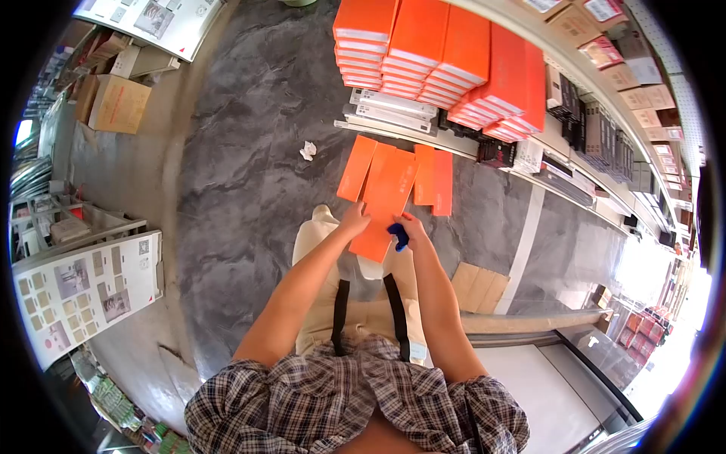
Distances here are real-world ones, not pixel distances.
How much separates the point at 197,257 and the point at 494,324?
2078 millimetres

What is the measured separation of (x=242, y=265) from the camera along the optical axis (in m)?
1.265

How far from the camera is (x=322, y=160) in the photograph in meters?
1.181

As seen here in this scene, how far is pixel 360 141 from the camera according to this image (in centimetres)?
107.8

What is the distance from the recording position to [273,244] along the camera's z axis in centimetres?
124.7

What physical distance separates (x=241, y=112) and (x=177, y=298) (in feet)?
4.867

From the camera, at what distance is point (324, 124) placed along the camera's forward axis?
1137 millimetres

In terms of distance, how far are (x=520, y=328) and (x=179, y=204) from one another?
2516mm

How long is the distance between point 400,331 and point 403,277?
18.3 centimetres

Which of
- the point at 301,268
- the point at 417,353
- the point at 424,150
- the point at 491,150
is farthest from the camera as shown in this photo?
the point at 424,150

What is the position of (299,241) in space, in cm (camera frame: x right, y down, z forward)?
(-19.6, 7.2, 70.4)

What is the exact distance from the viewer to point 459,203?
1223mm

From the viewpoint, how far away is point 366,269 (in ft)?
3.829

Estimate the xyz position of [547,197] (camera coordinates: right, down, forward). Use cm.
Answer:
(132.2, -15.1, 125.8)

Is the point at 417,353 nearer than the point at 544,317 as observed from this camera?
Yes

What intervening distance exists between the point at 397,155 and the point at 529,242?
109.1 centimetres

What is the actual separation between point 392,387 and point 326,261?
0.292 meters

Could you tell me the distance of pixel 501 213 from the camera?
1.240 meters

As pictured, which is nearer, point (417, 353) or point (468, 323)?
point (417, 353)

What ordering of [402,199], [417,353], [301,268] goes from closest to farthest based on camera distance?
[301,268]
[417,353]
[402,199]

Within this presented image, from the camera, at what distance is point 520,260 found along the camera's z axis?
1.297 metres

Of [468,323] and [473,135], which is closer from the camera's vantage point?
[473,135]

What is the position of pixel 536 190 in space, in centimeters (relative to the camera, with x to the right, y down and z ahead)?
(116.4, -18.7, 122.3)
